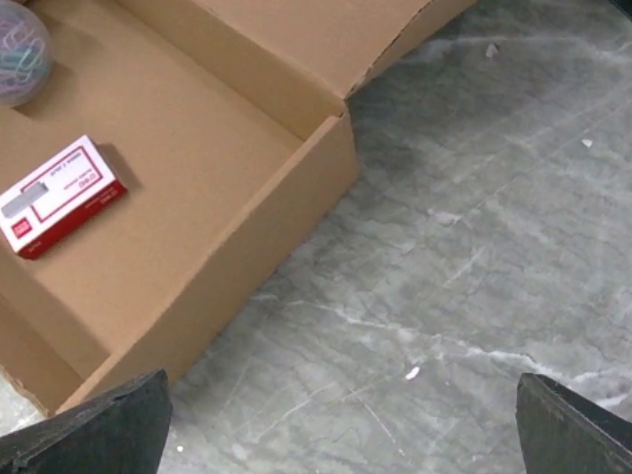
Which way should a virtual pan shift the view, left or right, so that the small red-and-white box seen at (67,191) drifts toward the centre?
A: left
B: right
A
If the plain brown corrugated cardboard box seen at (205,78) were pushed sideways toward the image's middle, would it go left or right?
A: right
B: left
A
